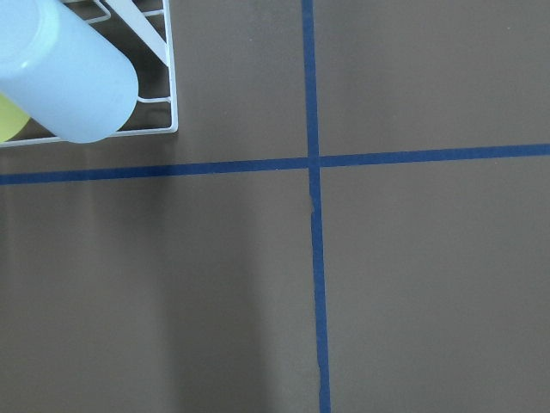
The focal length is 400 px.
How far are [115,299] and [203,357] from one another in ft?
0.32

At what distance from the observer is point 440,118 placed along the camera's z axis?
1.144ft

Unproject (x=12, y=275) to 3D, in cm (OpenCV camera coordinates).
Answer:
(-24.7, 6.6, 37.2)

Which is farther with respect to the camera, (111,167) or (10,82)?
(111,167)

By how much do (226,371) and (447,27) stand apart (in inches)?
14.33

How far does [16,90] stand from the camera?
0.704 ft

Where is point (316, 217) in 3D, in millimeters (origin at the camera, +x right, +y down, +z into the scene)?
(36, 11, 356)

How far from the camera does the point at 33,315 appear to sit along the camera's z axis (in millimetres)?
371

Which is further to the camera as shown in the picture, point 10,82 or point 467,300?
point 467,300

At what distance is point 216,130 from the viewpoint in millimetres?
360

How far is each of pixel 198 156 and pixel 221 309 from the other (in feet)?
0.46

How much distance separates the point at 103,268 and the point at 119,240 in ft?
0.10

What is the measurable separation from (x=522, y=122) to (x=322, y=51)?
0.18 metres

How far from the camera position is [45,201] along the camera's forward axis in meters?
0.37

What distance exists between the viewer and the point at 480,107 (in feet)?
1.14

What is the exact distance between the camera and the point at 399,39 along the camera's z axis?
350 millimetres

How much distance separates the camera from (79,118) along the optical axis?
0.822 feet

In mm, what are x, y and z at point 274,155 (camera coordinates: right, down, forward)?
(-1, -45, 357)

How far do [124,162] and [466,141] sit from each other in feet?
1.01

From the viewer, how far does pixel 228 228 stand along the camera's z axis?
0.36 metres

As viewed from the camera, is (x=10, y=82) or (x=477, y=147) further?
(x=477, y=147)
